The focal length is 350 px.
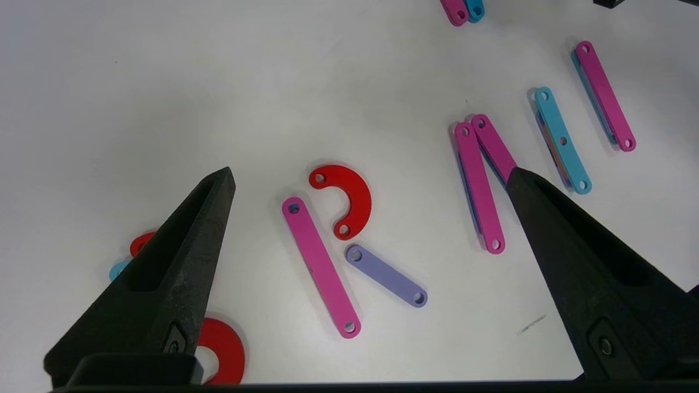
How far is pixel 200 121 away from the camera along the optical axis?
29.8cm

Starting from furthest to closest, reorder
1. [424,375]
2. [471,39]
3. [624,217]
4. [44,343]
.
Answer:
[624,217] > [471,39] > [424,375] > [44,343]

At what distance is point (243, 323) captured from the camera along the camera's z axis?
0.292 meters

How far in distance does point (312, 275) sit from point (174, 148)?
0.158 m

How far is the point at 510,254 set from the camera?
350mm

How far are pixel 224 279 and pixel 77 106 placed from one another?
0.182m

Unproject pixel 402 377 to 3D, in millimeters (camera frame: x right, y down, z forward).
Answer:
(52, 167, 318)

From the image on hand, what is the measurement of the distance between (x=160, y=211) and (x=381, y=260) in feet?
0.634

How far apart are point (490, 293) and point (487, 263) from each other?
0.029 metres

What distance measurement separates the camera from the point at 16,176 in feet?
0.876

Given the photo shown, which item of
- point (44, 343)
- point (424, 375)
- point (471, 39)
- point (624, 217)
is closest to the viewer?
point (44, 343)

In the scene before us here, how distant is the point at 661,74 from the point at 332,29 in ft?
1.285

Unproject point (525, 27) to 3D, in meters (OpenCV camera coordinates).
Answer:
(0.193, -0.179, 0.376)

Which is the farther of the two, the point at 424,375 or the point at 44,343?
the point at 424,375

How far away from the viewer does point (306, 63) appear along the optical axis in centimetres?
32.2

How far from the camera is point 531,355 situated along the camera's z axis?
0.346 m

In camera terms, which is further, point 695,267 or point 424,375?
point 695,267

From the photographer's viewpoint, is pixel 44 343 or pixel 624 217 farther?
pixel 624 217

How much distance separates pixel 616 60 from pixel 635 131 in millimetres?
83

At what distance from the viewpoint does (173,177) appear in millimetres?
290

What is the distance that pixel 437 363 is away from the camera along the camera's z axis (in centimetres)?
32.5

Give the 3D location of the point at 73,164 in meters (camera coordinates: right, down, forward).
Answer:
(-0.215, -0.024, 0.276)

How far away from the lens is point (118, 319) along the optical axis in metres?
0.068
